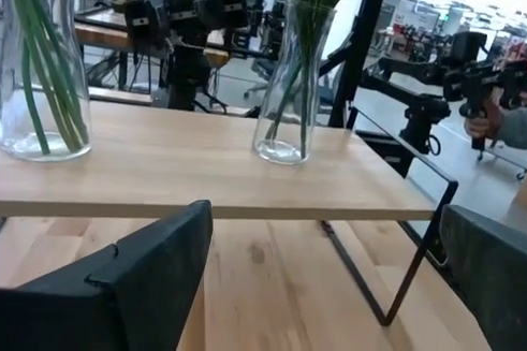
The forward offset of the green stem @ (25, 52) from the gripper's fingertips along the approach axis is 14.4 centimetres.
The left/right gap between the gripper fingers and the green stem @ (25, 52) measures 19.5 centimetres to the left.
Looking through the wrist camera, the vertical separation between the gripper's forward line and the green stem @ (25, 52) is 4.5 centimetres up.
